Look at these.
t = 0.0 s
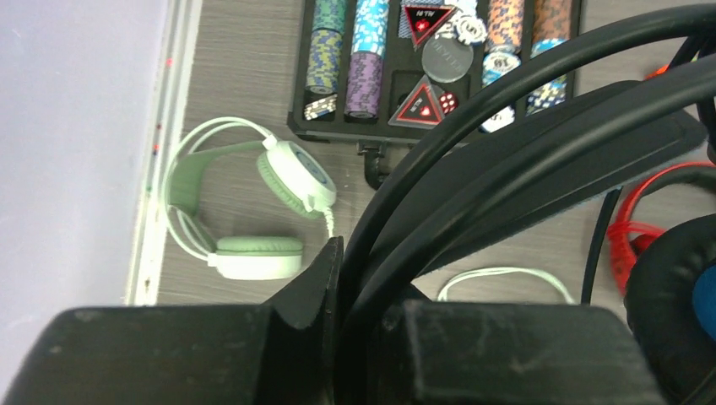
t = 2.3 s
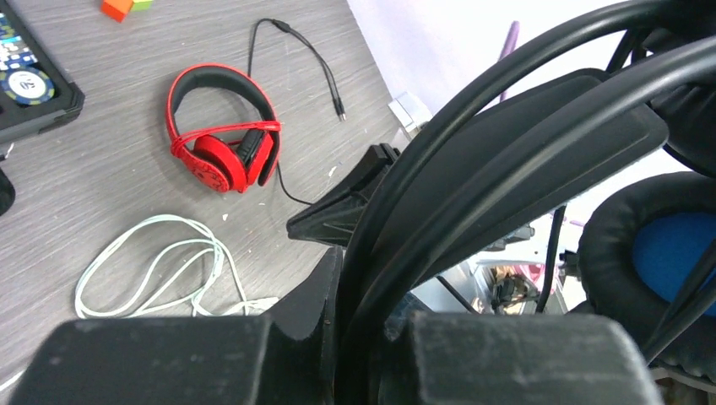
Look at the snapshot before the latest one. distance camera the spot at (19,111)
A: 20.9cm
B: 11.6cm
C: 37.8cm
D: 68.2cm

C

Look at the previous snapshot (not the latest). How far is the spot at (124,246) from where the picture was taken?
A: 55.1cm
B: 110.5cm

A

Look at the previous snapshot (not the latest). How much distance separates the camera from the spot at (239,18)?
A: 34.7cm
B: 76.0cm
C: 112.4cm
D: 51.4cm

D

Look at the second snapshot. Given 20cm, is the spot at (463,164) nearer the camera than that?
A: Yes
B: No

A

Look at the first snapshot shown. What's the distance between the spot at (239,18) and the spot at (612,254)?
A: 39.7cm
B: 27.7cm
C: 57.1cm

C

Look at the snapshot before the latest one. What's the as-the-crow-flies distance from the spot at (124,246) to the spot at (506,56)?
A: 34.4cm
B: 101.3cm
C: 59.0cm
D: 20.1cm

C

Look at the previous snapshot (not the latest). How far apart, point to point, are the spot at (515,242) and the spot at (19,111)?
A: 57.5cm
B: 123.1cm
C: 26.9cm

A

